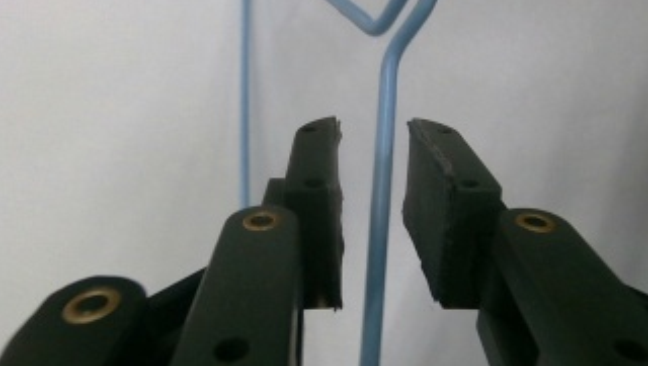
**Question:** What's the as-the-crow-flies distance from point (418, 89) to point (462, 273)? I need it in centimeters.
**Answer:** 16 cm

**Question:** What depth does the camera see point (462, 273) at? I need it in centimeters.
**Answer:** 9 cm

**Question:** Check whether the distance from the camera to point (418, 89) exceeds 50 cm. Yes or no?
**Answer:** No

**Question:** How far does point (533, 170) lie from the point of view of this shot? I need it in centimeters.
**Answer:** 21 cm

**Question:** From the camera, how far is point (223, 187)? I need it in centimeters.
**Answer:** 22 cm

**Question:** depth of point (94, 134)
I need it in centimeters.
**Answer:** 25 cm

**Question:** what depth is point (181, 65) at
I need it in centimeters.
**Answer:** 26 cm

